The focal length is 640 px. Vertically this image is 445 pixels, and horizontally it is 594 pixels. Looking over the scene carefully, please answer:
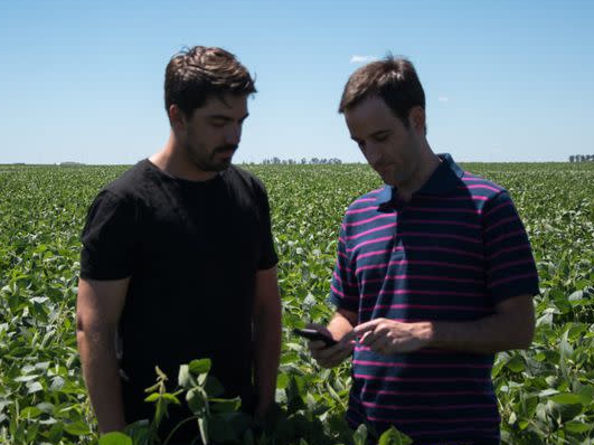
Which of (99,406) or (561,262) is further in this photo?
(561,262)

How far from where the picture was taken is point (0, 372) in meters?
2.96

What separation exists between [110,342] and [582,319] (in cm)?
384

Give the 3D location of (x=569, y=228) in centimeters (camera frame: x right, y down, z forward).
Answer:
(451, 10, 1058)

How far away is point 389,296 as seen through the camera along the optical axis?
7.21 feet

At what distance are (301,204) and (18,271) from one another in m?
10.2

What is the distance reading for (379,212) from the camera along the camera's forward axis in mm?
2311

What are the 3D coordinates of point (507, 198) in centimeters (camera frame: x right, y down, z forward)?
(69, -8, 210)

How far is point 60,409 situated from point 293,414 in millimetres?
917

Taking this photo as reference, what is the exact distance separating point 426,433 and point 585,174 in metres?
36.6

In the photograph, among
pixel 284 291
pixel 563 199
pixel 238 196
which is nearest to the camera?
pixel 238 196

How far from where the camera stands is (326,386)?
3.09 m

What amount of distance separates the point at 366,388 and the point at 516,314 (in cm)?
58

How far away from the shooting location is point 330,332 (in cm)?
223

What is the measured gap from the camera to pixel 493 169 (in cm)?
4658

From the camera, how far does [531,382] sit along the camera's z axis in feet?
9.95

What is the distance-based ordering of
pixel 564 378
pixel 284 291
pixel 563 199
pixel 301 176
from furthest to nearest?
pixel 301 176 → pixel 563 199 → pixel 284 291 → pixel 564 378

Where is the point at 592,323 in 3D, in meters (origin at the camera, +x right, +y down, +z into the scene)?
(2.07, 0.71, 4.49)

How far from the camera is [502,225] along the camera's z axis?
2.05m

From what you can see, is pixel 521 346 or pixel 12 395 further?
pixel 12 395

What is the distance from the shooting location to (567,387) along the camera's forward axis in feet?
9.55

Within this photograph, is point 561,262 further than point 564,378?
Yes

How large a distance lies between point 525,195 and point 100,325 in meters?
18.1
